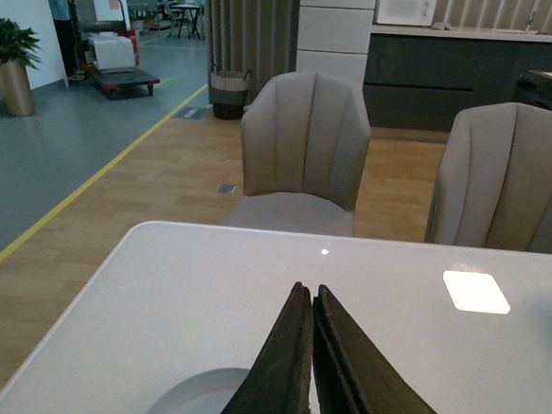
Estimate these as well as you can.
[request] Is pixel (328, 143) in excess of 2m from the lens? Yes or no?
[reply] no
[request] Pixel (549, 223) or pixel (325, 269): which one is farther away from the camera?
[reply] Pixel (549, 223), by depth.
[request] So which is further, pixel (334, 352) or pixel (526, 362)?
[reply] Pixel (526, 362) is deeper.
[request] So how far away from us is pixel (188, 237) in this picture?
[reply] Close to 0.757m.
[request] What's the range from the camera to pixel (193, 277)?
[reply] Pixel (193, 277) sits about 0.650m away.
